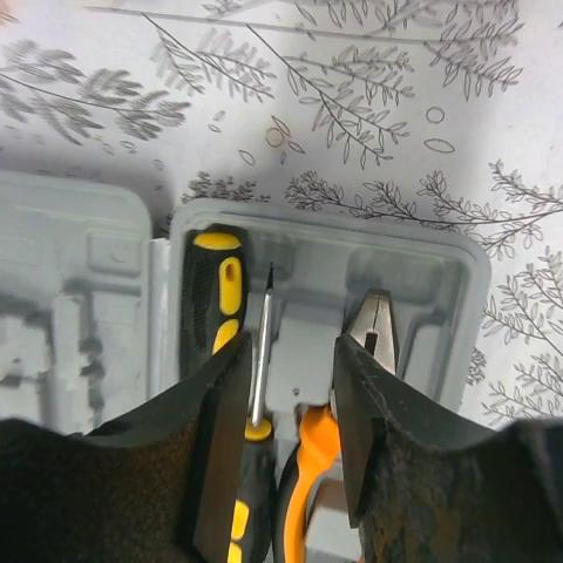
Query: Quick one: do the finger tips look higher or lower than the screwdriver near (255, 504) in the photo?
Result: In the photo, the finger tips appear higher than the screwdriver near (255, 504).
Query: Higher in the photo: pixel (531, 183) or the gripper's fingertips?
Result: Pixel (531, 183) is higher in the photo.
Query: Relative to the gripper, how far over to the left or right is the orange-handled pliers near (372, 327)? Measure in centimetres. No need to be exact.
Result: 3cm to the right, more or less.
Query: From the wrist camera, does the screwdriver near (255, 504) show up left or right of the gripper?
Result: I'd say left.
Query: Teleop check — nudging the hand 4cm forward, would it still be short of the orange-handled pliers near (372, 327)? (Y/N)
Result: N.
